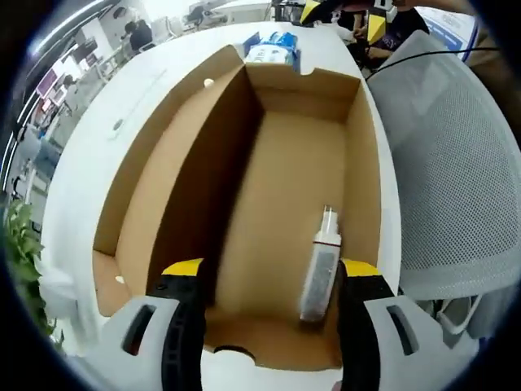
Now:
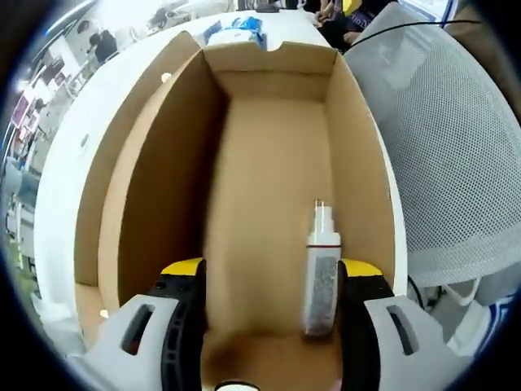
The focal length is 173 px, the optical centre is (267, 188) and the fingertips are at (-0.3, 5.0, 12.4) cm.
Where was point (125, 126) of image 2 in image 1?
[165, 119]
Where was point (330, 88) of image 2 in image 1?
[351, 112]
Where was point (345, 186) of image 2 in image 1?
[352, 197]
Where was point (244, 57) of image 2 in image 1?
[280, 77]
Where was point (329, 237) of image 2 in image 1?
[332, 237]
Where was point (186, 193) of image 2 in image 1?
[218, 189]
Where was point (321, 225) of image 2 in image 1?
[326, 226]
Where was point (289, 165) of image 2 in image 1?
[308, 175]
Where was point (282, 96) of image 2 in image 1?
[309, 114]
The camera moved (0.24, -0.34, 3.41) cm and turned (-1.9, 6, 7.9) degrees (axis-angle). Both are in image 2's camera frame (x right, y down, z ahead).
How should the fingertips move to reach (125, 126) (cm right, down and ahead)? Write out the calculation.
In image 1: (165, 119)
Lens distortion: too large to triangulate
Depth ≈ 18.2 cm
Right of the camera ≈ -21.5 cm
Down from the camera ≈ -9.4 cm
From the fingertips = (right, down, depth) − fingertips = (-21.5, -9.4, 18.2) − (-0.3, 5.0, 12.4) = (-21.2, -14.4, 5.8) cm
If I closed now, would that point be between the fingertips? no
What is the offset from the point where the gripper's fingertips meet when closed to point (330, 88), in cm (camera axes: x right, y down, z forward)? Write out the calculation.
In image 1: (351, 112)
Lens distortion: too large to triangulate
Depth ≈ 17.4 cm
Right of the camera ≈ 7.6 cm
Down from the camera ≈ -12.2 cm
From the fingertips = (right, down, depth) − fingertips = (7.6, -12.2, 17.4) − (-0.3, 5.0, 12.4) = (7.9, -17.2, 5.0) cm
If I closed now, would that point be between the fingertips? no
